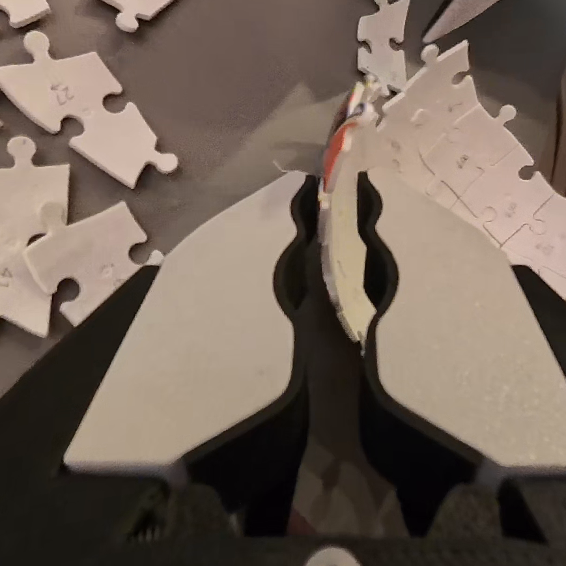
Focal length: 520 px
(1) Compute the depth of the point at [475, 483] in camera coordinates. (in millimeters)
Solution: 64
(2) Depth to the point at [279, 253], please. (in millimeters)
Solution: 97
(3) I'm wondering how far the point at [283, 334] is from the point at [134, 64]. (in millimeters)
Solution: 101
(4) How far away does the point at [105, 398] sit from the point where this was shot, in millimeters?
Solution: 76
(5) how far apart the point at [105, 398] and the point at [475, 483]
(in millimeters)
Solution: 49
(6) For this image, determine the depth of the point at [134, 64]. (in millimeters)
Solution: 144
